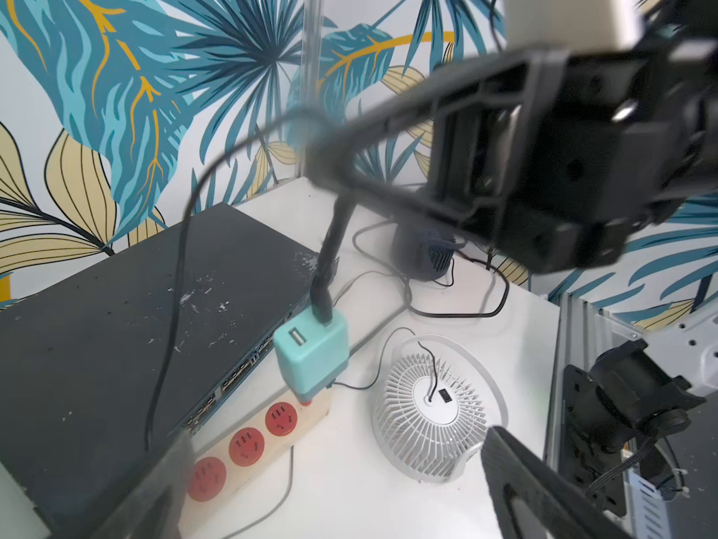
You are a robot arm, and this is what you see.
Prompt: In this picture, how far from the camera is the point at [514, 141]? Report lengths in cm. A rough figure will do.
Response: Roughly 11 cm.

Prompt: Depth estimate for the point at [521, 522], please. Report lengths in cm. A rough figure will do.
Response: Estimated at 8 cm.

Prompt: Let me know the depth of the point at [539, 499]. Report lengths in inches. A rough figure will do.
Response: About 3 in from the camera.

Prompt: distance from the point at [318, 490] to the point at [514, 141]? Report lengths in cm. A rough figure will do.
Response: Roughly 37 cm in a straight line.

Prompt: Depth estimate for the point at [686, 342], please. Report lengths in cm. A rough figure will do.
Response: 35 cm or so.

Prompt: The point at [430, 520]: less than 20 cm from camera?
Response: Nope

